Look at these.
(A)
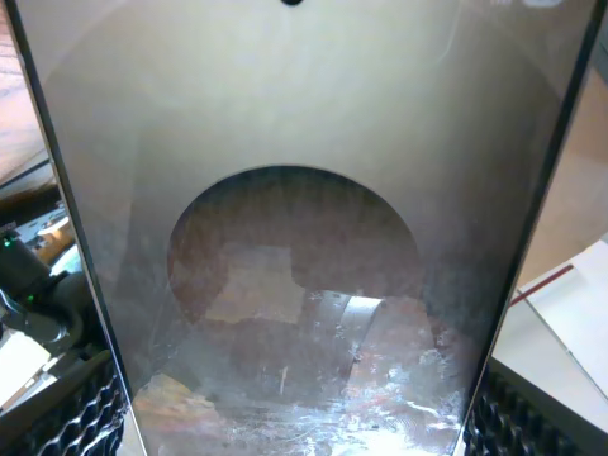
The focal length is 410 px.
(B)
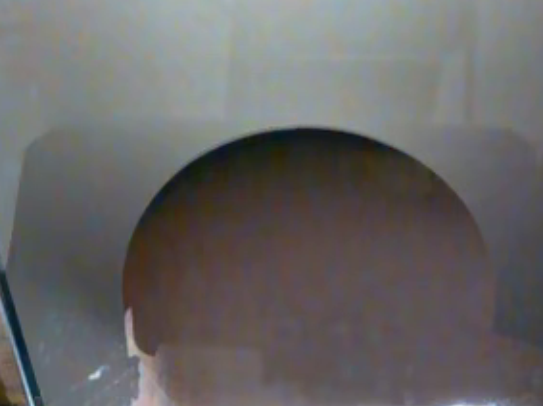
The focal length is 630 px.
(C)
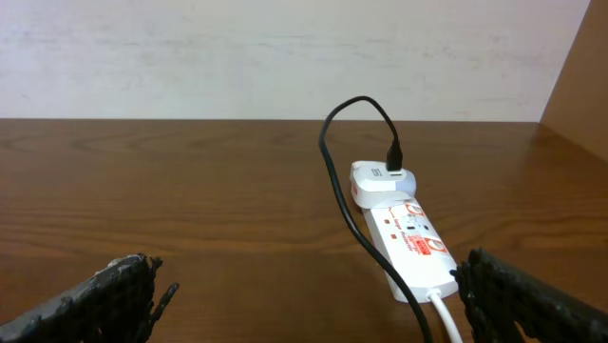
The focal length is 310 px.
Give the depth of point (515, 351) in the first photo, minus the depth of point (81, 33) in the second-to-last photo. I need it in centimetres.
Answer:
282.8
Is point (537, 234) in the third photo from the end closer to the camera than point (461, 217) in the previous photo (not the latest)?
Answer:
no
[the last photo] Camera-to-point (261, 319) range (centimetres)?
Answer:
25.5
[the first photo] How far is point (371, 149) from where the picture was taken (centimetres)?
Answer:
6.8
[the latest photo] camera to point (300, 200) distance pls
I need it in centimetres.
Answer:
39.3
